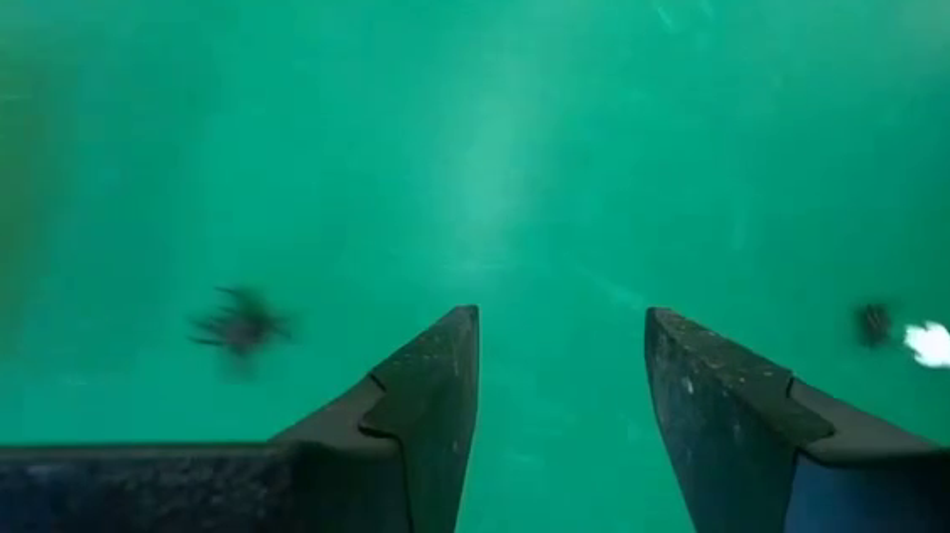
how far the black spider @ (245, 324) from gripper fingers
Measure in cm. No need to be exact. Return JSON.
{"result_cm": 14}
